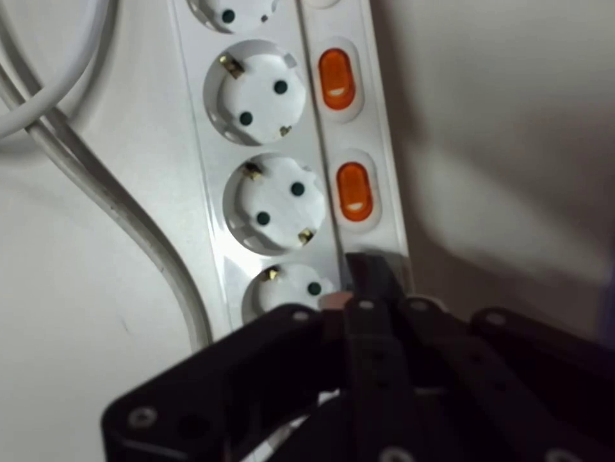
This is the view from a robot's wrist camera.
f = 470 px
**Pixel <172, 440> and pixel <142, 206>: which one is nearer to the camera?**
pixel <172, 440>

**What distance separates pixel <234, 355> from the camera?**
0.103 metres

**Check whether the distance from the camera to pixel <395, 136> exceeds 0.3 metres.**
no

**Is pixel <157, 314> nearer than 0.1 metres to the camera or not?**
no

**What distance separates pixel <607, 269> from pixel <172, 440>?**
0.193 metres

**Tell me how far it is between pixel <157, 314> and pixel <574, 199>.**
0.195 metres

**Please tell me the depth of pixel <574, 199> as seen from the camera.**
0.202 metres

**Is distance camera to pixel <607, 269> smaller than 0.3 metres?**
yes

